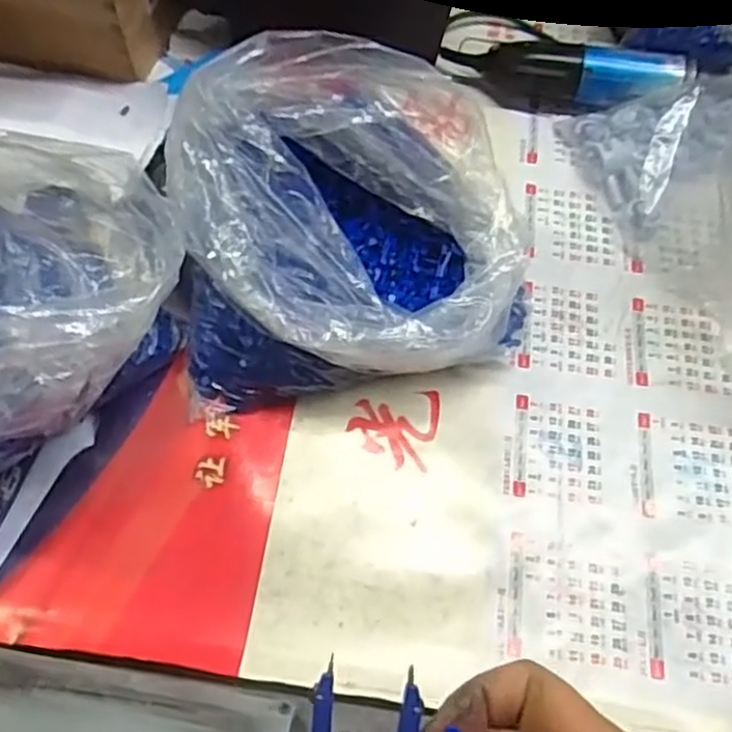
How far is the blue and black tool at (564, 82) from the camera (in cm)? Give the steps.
Edge pixels: (440, 58), (686, 58)
Real size parallel to the image plane ~ 17.7 cm
Size in the image = 686 - 440 = 246 px
Focal length ~ 720 px
Distance from the camera = focal length * real size / size in the image = 720 * 17.7 / 246 = 51.8 cm
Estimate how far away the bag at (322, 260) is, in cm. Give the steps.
Edge pixels: (331, 32), (331, 389)
Real size parallel to the image plane ~ 20.0 cm
Size in the image = 389 - 32 = 357 px
Distance from the camera = focal length * real size / size in the image = 720 * 20.0 / 357 = 40.3 cm
